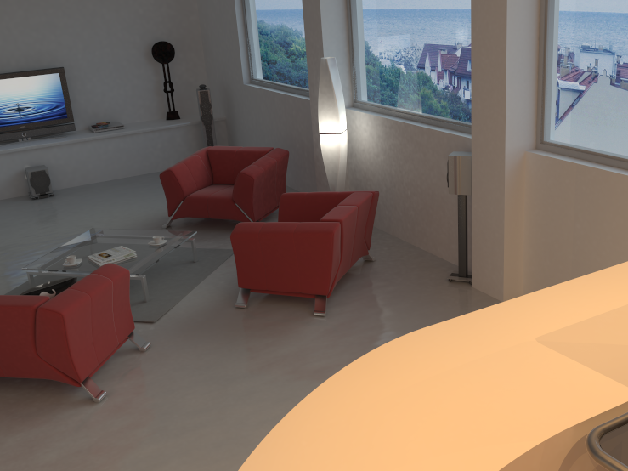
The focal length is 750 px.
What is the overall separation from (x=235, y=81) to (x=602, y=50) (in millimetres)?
6501

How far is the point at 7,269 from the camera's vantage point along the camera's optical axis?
7615 mm

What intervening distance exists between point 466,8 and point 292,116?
11.4 ft

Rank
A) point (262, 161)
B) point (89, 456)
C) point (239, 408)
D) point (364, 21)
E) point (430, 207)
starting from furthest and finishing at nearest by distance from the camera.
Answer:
point (262, 161) > point (364, 21) > point (430, 207) > point (239, 408) > point (89, 456)

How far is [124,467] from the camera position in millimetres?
4305

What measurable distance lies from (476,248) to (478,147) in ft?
2.78

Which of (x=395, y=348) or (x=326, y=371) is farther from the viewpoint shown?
(x=326, y=371)

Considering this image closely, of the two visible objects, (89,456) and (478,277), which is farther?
(478,277)

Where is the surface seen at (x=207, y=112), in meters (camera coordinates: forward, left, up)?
(10.88, 1.51, 1.74)

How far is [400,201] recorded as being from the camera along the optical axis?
24.4 ft

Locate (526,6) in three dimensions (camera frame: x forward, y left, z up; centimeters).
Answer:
(532, -150, 162)

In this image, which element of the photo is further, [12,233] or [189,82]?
[189,82]

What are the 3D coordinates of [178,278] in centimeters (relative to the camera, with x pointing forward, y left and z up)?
(701, 124, -40)

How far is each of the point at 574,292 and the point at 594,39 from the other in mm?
3641

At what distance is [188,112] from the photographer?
11.7 m

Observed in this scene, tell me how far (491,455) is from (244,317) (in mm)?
4844

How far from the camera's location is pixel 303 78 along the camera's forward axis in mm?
9043

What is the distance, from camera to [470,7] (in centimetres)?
609

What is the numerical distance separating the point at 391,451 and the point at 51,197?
31.1 feet

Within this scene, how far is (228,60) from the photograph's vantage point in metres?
10.8

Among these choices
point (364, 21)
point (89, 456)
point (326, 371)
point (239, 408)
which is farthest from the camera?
point (364, 21)

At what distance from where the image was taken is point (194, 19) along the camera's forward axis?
1142 centimetres

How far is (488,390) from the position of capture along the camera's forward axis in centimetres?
151
